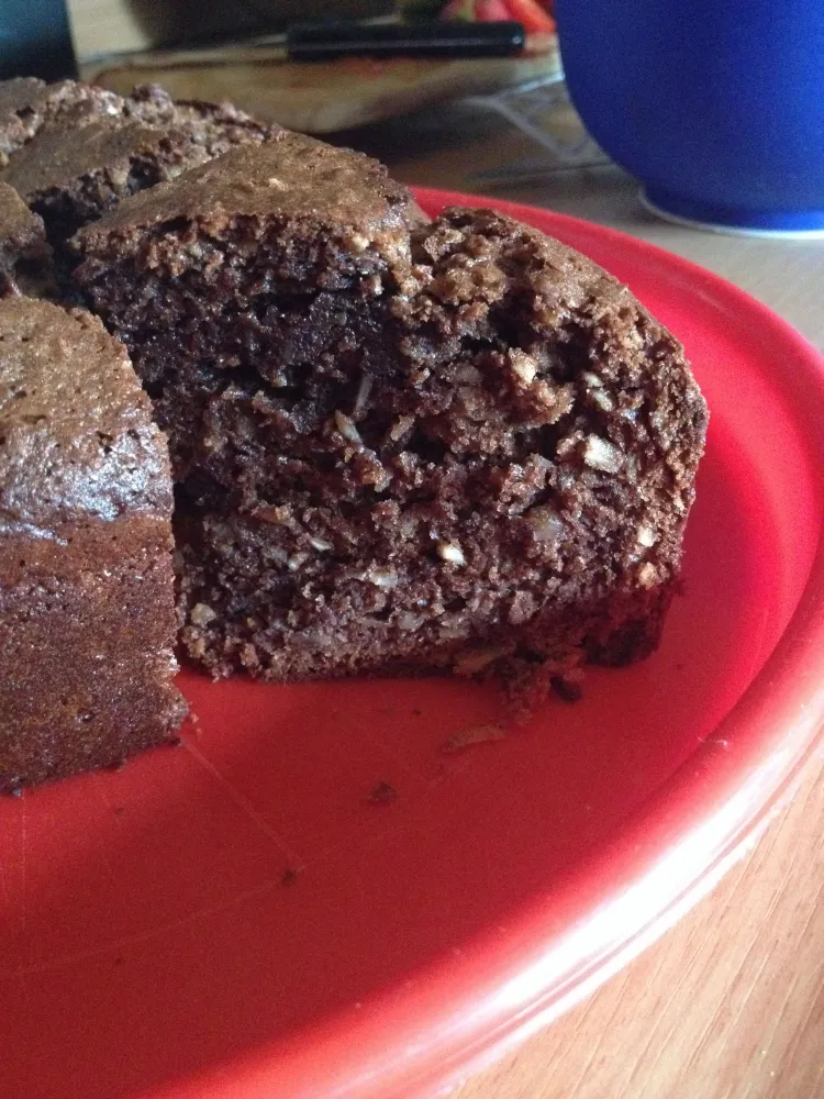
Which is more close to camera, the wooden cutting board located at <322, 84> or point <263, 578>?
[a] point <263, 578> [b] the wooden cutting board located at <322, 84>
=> a
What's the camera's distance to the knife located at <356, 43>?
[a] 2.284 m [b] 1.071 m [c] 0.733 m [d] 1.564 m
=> c
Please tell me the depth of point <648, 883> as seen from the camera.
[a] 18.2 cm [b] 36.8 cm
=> b
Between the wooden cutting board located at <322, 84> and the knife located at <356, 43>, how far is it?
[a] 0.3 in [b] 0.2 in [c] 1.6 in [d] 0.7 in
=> c
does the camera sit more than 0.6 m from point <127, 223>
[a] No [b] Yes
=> a
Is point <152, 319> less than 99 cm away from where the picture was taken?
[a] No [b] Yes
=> b
